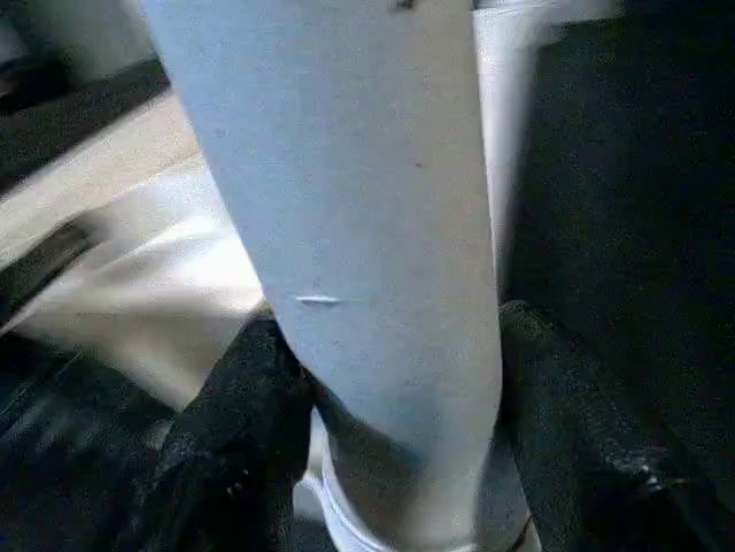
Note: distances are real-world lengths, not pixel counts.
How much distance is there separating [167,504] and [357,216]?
4.5 cm

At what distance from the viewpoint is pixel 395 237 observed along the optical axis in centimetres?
6.5

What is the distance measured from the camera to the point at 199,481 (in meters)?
0.059

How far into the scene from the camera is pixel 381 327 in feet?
0.238

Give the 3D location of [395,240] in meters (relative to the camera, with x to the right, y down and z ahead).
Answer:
(0.004, -0.006, 0.065)

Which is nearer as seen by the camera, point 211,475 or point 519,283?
point 211,475

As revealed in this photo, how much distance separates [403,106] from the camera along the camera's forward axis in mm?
57

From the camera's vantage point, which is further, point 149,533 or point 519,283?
point 519,283

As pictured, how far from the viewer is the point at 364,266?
67 millimetres

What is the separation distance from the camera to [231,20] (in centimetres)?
5.1

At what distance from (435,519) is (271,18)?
0.326ft

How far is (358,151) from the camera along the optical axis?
58mm

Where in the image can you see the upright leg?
(343,230)

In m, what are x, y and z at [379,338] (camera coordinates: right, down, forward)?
(0.002, 0.010, 0.074)

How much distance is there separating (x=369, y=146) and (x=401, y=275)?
0.020 meters

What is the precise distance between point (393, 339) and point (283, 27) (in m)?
0.047

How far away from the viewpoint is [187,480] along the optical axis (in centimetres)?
5.9
